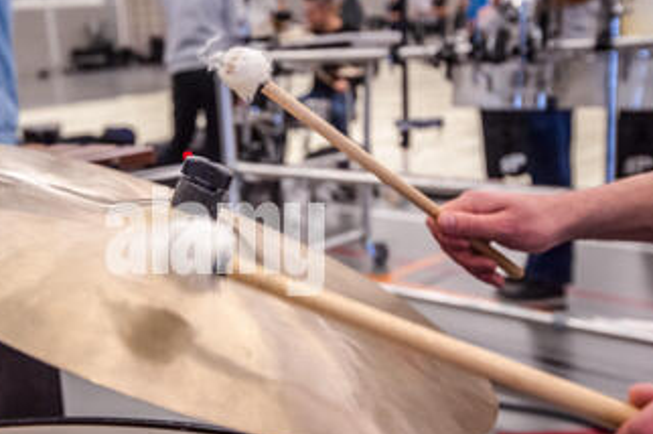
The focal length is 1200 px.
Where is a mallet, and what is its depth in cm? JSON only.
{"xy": [380, 321], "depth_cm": 69.0}
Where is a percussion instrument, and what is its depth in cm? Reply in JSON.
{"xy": [138, 321], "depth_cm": 70.2}
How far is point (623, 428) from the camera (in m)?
0.676
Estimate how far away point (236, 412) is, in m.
0.673
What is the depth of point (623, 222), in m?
0.876
